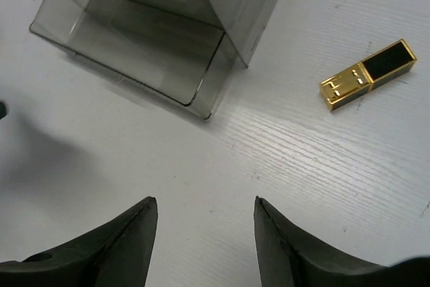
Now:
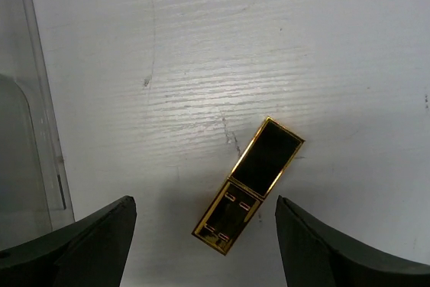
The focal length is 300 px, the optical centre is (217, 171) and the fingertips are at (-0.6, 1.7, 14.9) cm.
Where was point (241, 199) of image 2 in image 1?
[360, 77]
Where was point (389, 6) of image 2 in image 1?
out of view
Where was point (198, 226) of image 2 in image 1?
[326, 81]
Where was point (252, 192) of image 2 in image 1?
[368, 76]
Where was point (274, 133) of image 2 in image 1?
[399, 49]
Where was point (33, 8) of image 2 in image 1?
out of view
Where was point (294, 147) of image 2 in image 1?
[408, 61]
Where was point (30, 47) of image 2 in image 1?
out of view
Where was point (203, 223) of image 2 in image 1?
[330, 81]
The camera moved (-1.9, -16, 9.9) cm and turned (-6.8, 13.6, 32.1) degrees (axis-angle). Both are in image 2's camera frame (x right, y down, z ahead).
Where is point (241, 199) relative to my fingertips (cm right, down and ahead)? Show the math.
Match in image 1: (360, 77)
Lens distortion: small
Corrected for the turn = (360, 77) rotated by (6.8, -13.6, -32.1) degrees = (210, 1)
Parallax in y = 1 - 199 = -198 px
Pixels from centre = 1 - 171 = -170 px
Depth = (focal length · move down - pixels from centre · move ahead) / parallax = (300 · (-16) - (-170) · 9.9) / (-198) = (-4800 - (-1683)) / (-198) = -3117 / (-198) = 15.7 cm
Right of the camera = (x - centre x) · depth / focal length = (241 - 217) · 15.7 / 300 = 1.3 cm
Down from the camera = (y - centre y) · depth / focal length = (199 - 171) · 15.7 / 300 = 1.5 cm
From the fingertips = (right, down, depth) - fingertips = (1.3, 1.5, 15.7) - (-0.6, 1.7, 14.9) = (1.9, -0.2, 0.8) cm
If I closed now, would that point be between the fingertips? maybe
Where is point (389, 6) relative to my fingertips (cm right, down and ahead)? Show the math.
Match in image 1: out of view, so can't triangulate
Depth by eye ≈ 15.7 cm
Right of the camera = (x - centre x) · depth / focal length = (389 - 217) · 15.7 / 300 = 9.0 cm
Down from the camera = (y - centre y) · depth / focal length = (6 - 171) · 15.7 / 300 = -8.6 cm
From the fingertips = (right, down, depth) - fingertips = (9.0, -8.6, 15.7) - (-0.6, 1.7, 14.9) = (9.6, -10.3, 0.8) cm
If I closed now, would that point be between the fingertips? no
